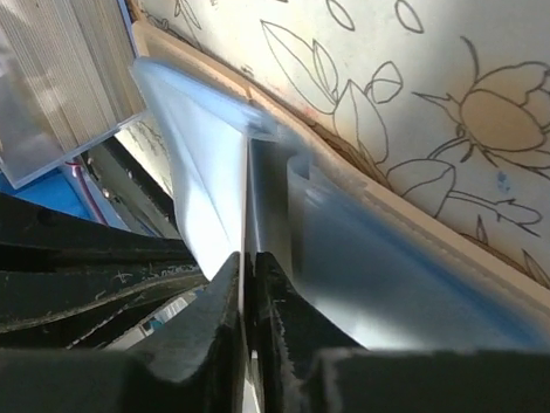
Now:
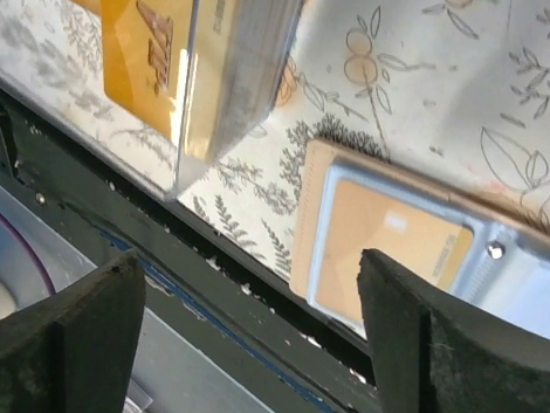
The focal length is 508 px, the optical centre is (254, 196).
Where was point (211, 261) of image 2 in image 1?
hidden
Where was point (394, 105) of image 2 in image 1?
[198, 16]
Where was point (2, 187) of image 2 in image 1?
[95, 186]
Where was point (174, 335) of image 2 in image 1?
hidden
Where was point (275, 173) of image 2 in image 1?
hidden
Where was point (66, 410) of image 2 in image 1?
on the gripper
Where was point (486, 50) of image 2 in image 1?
out of view
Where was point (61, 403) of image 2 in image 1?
on the gripper
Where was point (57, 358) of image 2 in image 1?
on the gripper
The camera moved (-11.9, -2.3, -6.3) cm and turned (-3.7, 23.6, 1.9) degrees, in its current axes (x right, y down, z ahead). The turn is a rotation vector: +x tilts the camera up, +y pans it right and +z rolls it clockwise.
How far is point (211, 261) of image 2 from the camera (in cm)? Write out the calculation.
Same point in image 1: hidden, so can't triangulate
Depth ≈ 31.9 cm
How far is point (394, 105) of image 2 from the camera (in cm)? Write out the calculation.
Same point in image 1: (198, 16)
Lens distortion: small
With the camera's turn undone = (198, 16) rotated by (3.7, -23.6, -1.9) degrees = (-52, -47)
Shift in x = -52 - 394 = -446 px
Pixels from centre = -52 - 254 = -306 px
Depth = (focal length * move right - pixels from centre * move ahead) / shift = (508 * (-11.9) - (-306) * (-6.3)) / (-446) = (-6045.2 - 1927.8) / (-446) = -7973 / (-446) = 17.9 cm
